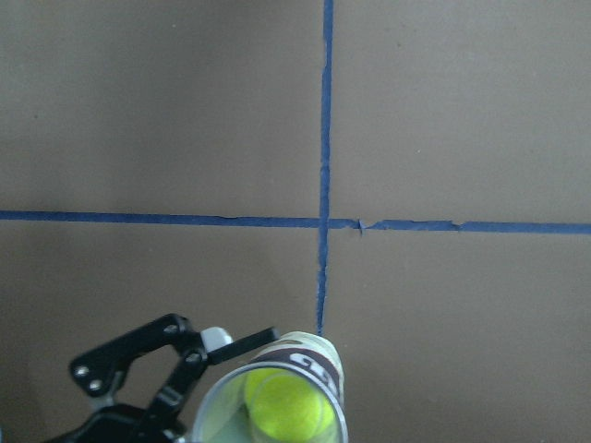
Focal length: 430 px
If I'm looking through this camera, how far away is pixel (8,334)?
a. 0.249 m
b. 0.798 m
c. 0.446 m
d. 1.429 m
c
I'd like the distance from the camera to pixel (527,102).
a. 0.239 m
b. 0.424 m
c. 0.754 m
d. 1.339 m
b
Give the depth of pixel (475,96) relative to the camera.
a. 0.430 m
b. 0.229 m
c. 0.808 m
a
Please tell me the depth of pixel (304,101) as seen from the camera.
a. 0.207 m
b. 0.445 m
b
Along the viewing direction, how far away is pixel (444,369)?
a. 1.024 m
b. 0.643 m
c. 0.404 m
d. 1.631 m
c
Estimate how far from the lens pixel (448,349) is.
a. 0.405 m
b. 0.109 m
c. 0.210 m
a
